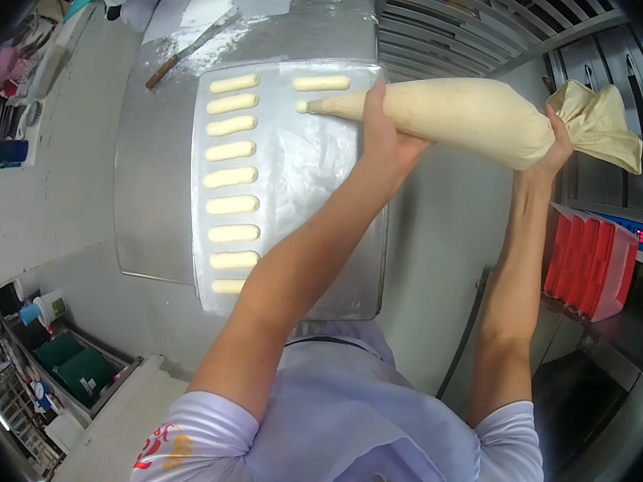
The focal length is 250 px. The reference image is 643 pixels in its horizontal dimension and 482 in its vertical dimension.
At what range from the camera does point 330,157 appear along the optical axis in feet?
1.234

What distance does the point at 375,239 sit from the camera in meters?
0.395

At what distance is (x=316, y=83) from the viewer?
34.2 cm

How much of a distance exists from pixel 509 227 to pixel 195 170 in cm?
50.1

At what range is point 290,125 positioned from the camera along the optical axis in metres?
0.365

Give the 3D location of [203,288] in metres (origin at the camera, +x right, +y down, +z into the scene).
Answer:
(-0.220, 0.087, 0.417)

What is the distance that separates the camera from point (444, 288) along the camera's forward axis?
1209 mm

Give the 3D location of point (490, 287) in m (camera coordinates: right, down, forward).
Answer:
(0.251, 0.069, 0.302)

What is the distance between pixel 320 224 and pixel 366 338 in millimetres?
374

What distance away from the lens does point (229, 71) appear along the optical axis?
0.341 m

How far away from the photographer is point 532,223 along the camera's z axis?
0.763ft

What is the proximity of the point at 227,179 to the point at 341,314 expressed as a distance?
304 millimetres

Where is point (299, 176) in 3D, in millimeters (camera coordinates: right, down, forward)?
(-35, -102, 383)

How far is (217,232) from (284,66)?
30.6 centimetres

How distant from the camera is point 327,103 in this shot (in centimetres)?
35.1

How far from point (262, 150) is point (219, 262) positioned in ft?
0.668

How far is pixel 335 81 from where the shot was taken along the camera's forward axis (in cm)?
34.0

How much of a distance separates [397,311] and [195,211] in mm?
1297
